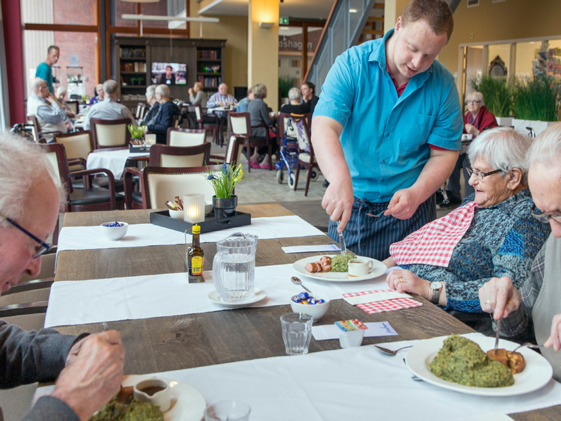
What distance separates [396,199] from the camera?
2.31 meters

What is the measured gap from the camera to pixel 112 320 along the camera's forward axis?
5.22 ft

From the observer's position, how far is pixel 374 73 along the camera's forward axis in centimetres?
254

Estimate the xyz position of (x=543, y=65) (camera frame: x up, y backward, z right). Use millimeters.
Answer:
(2855, -11641, 5208)

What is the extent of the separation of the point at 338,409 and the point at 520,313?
0.76 meters

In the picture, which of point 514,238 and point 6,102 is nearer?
point 514,238

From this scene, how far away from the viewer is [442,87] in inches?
102

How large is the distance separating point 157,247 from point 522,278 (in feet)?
4.48

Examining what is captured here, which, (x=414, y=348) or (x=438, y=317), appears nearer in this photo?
(x=414, y=348)

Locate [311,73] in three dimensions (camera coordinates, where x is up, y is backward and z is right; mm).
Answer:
(2839, -12265, 649)

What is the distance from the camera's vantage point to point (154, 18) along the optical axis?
16.2 metres

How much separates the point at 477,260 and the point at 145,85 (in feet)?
57.5

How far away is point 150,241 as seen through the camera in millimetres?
2478

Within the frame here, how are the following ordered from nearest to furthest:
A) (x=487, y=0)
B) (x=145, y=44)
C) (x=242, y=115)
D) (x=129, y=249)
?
(x=129, y=249), (x=242, y=115), (x=487, y=0), (x=145, y=44)

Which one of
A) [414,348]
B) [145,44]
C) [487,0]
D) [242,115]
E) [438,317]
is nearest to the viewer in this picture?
[414,348]

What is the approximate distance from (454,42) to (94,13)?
1136 cm

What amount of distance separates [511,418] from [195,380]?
630 mm

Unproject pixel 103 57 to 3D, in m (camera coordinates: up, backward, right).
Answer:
(4.70, -18.21, -5.43)

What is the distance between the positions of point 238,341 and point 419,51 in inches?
53.2

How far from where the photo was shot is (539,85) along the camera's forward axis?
7854 mm

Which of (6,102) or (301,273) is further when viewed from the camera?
(6,102)

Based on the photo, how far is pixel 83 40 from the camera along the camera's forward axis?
1922 cm

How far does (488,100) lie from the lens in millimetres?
8568
